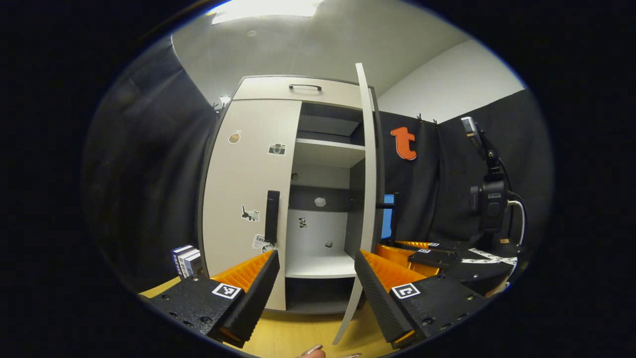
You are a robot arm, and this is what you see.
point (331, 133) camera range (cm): 72.6
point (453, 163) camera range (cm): 79.6
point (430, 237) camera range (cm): 83.4
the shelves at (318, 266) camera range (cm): 48.0
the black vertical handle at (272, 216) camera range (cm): 35.3
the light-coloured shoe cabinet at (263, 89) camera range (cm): 44.8
